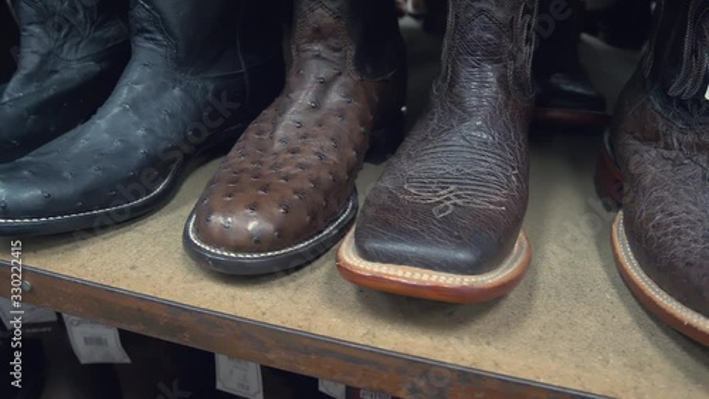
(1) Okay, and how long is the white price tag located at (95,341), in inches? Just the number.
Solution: 2.3
